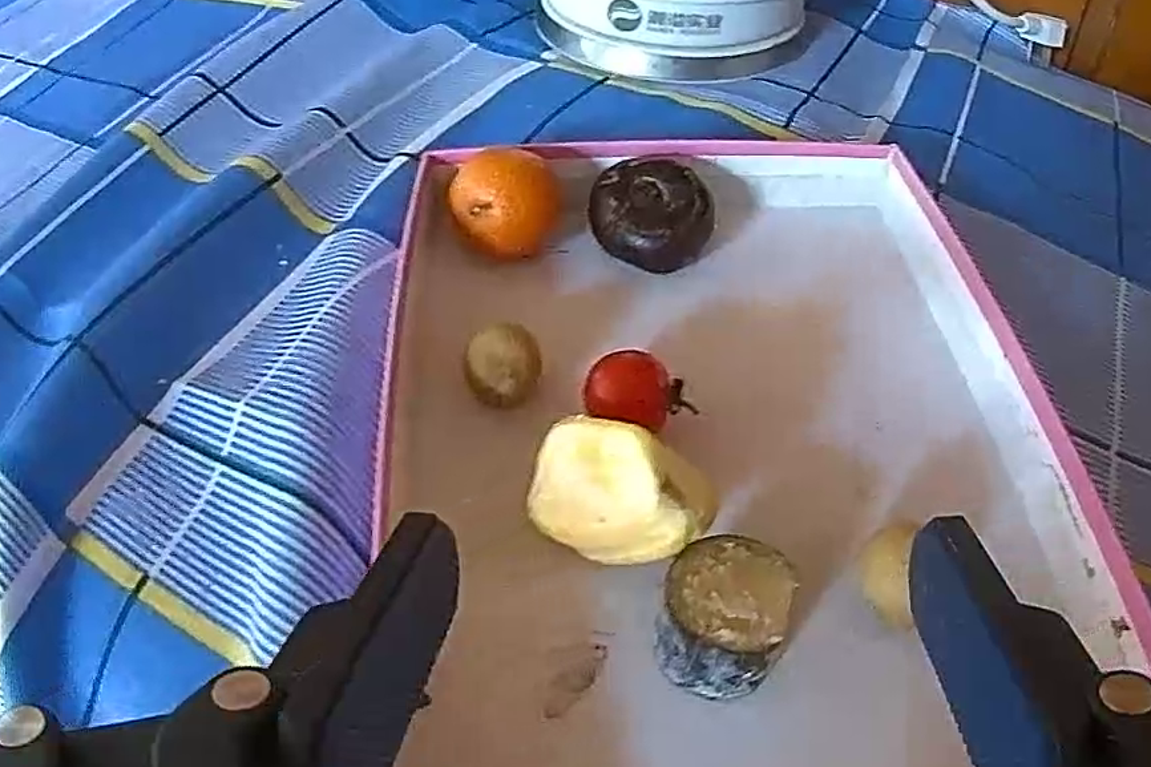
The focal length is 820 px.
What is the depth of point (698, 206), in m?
0.290
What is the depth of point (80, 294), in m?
0.256
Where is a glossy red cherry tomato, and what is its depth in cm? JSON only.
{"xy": [631, 390], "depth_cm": 22.8}
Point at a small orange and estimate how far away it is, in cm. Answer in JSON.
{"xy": [503, 204], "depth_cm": 27.0}
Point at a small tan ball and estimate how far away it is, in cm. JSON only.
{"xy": [503, 363], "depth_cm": 23.2}
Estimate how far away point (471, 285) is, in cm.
28.0
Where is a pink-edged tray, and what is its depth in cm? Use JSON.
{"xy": [1008, 340], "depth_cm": 24.6}
